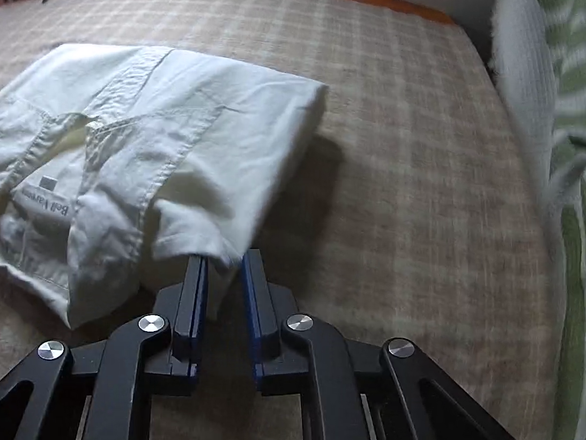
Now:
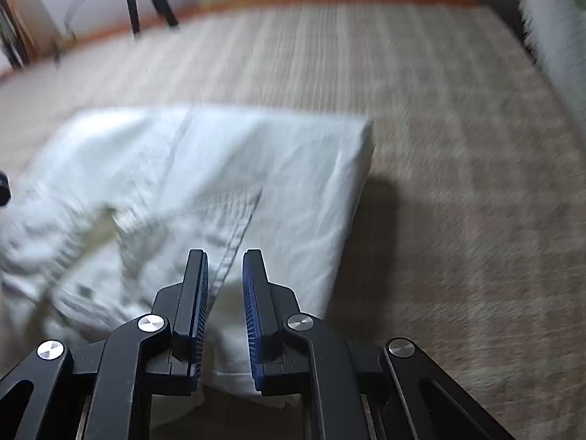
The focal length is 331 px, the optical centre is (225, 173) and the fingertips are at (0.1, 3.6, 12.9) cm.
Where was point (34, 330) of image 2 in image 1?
out of view
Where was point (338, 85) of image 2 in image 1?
[304, 58]
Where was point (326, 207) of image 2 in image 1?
[274, 136]
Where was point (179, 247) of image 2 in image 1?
[143, 140]
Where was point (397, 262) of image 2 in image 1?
[333, 208]
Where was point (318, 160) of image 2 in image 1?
[274, 100]
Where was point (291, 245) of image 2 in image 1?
[240, 160]
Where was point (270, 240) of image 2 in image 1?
[222, 153]
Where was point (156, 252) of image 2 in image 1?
[120, 147]
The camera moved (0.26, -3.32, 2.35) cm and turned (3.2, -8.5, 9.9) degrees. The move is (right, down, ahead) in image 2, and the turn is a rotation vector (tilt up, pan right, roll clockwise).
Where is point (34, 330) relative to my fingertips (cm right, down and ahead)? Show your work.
Same point in image 1: out of view, so can't triangulate
Depth by eye ≈ 17.1 cm
Right of the camera ≈ -12.4 cm
Down from the camera ≈ 10.2 cm
Offset = (right, down, depth) - fingertips = (-12.4, 10.2, 17.1) - (0.1, 3.6, 12.9) = (-12.5, 6.6, 4.2) cm
Between the fingers? no
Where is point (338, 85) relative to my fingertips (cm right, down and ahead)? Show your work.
Same point in image 1: (304, 58)
Lens distortion: too large to triangulate
Depth by eye ≈ 27.6 cm
Right of the camera ≈ 10.1 cm
Down from the camera ≈ -7.9 cm
Offset = (right, down, depth) - fingertips = (10.1, -7.9, 27.6) - (0.1, 3.6, 12.9) = (10.0, -11.5, 14.7) cm
Between the fingers? no
